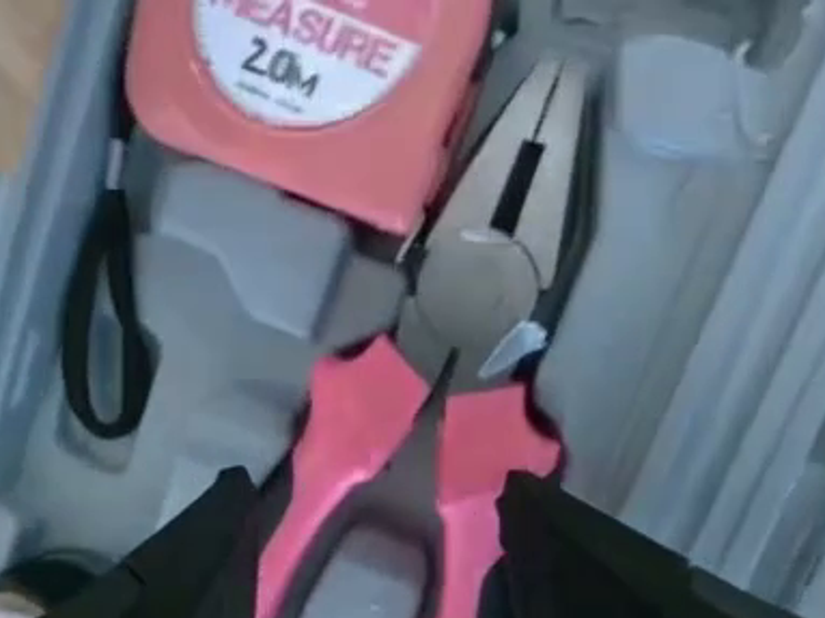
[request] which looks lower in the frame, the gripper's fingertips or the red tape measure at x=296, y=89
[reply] the gripper's fingertips
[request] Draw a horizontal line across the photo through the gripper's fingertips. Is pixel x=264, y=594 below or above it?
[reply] below
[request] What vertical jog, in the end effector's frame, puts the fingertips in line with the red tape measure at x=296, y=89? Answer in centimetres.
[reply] up: 6.1
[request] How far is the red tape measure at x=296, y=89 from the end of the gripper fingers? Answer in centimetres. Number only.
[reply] 6.7
